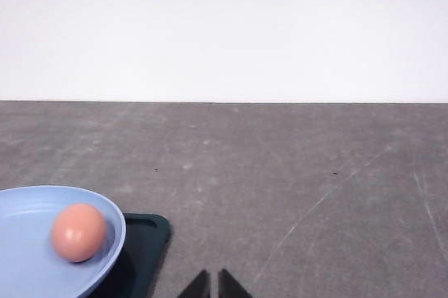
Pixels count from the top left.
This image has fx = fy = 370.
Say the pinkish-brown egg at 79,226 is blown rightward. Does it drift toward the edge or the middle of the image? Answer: the middle
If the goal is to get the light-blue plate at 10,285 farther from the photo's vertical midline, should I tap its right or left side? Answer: right
